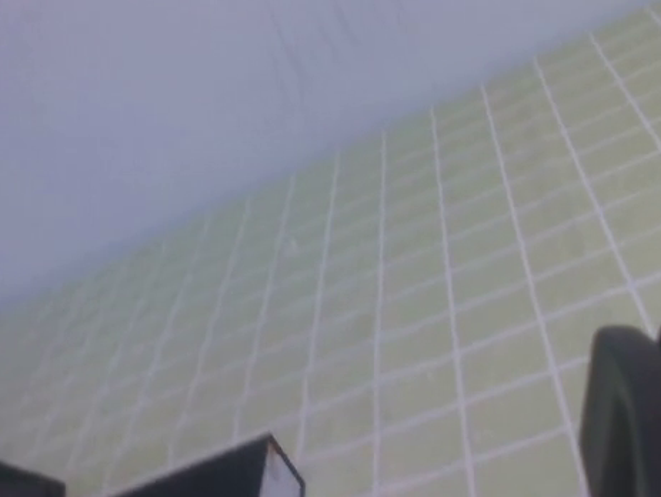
Operator: closer one? the surface at (56, 56) / the surface at (289, 367)
Robot: The surface at (289, 367)
Operator: How far is the surface at (189, 292) from where the picture was taken, in centimeters? A rough figure will do.
Robot: About 79 centimetres
Operator: Assess if the surface at (60, 96) is at a larger distance from the camera than the surface at (287, 334).
Robot: Yes
Operator: Say whether the surface at (206, 182) is located less than 200 centimetres from the camera that shot this.
Robot: Yes
Operator: Depth estimate for the surface at (386, 434), please. Measure in centimeters. A rough figure will do.
Robot: About 48 centimetres
Operator: Measure the surface at (287, 334) to the surface at (189, 292), straight line. Measure in centimeters. A rough figure will do.
Robot: About 19 centimetres
